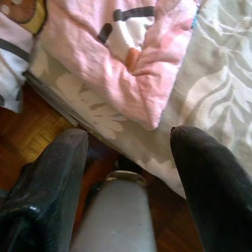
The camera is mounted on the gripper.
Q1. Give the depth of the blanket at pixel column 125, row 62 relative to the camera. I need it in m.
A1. 0.211 m

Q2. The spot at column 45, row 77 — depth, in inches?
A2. 9.8 in

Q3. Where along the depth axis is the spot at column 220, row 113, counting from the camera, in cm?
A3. 23.3 cm

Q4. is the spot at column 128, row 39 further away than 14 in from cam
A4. nope

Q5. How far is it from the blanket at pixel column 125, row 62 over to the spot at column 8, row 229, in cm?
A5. 18.4 cm

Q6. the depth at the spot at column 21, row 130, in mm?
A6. 649 mm

